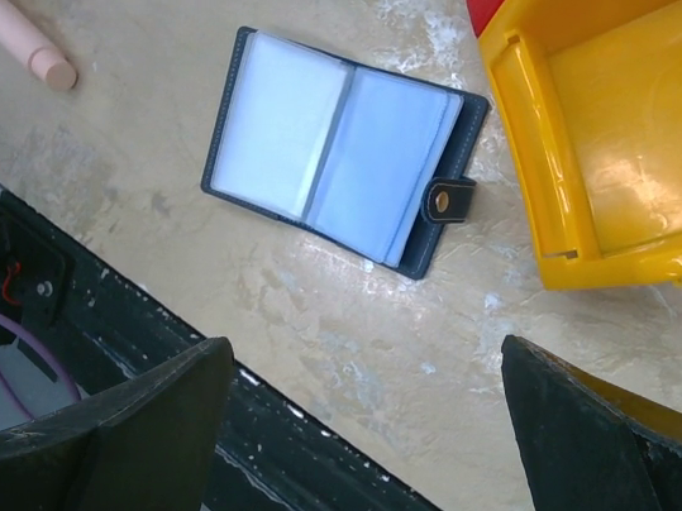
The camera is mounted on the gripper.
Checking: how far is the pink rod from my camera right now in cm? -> 39.2 cm
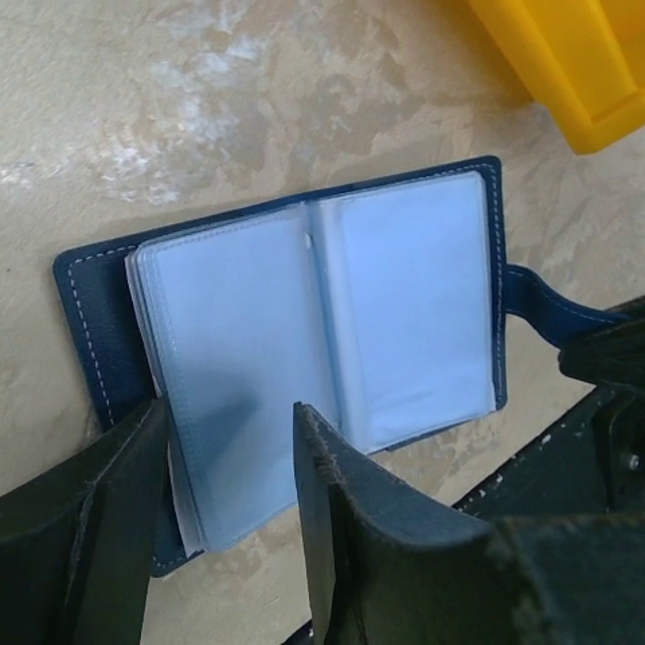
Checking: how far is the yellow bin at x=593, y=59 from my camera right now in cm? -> 18.9 cm
